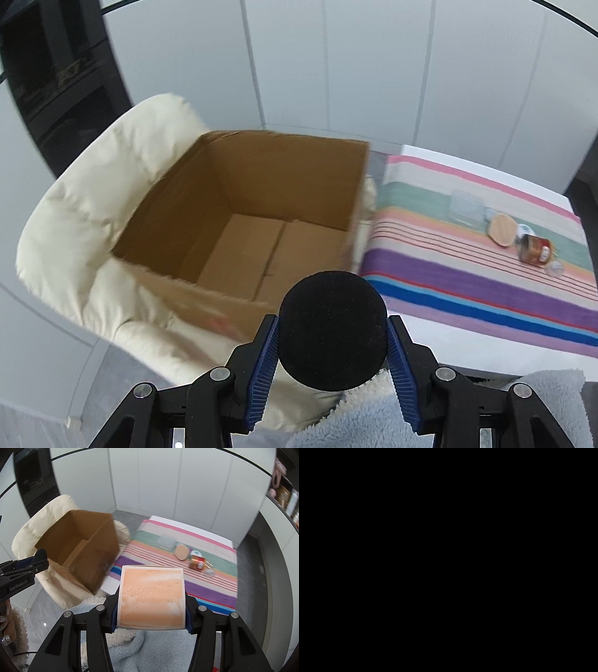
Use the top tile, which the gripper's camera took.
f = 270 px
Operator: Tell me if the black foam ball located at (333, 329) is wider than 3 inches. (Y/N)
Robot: N.
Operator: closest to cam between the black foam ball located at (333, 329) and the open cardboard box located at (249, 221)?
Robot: The black foam ball sits closer.
